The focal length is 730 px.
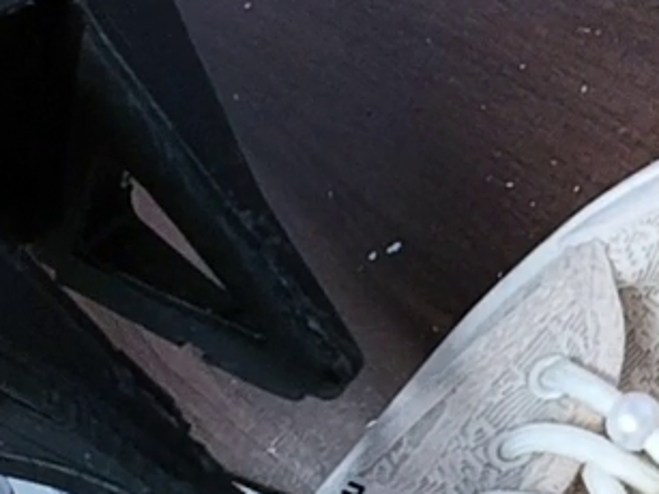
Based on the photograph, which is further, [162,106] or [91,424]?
[162,106]

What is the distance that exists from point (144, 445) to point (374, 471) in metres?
0.055

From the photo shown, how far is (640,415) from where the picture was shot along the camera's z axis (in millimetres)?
106

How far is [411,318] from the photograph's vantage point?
0.202 metres

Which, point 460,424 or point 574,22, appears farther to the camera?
point 574,22

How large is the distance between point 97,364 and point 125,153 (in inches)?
1.75

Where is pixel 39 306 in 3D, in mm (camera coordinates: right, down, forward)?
(-36, 7, 86)

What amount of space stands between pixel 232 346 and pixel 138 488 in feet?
0.121

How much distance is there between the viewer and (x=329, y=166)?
0.239 m

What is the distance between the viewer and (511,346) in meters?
0.132

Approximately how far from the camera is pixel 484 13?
9.05 inches

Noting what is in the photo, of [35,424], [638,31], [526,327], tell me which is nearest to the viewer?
[35,424]

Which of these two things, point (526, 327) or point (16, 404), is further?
point (526, 327)

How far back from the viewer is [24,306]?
8.5 centimetres

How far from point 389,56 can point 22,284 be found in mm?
182

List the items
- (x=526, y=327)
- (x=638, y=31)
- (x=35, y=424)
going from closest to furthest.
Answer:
1. (x=35, y=424)
2. (x=526, y=327)
3. (x=638, y=31)

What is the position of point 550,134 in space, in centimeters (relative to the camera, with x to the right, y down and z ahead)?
(6.3, -3.3, 20.0)

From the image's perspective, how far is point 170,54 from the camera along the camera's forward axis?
0.381 feet

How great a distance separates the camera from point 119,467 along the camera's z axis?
0.099 meters

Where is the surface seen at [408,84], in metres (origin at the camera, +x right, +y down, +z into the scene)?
(0.025, -0.053, 0.234)

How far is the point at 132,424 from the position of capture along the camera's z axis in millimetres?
88
